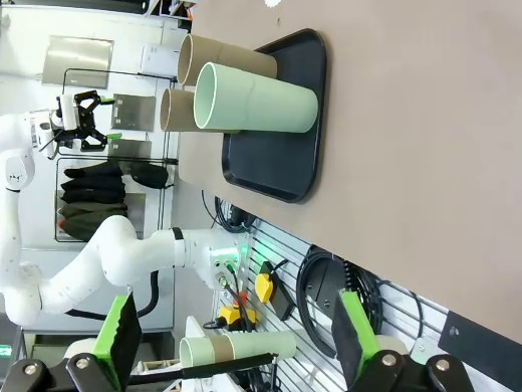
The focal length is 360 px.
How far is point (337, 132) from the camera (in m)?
0.46
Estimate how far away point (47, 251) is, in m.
4.03
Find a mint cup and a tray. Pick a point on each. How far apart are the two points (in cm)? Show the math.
Mint cup: at (254, 105), depth ≈ 45.0 cm
Tray: at (279, 156), depth ≈ 59.0 cm
Offset in the image plane ≈ 7.1 cm
Depth offset = 59.0 - 45.0 = 14.0 cm
Distance = sqrt(offset in the image plane^2 + depth offset^2) = sqrt(7.1^2 + 14.0^2) = 15.7 cm
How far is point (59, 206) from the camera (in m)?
4.04
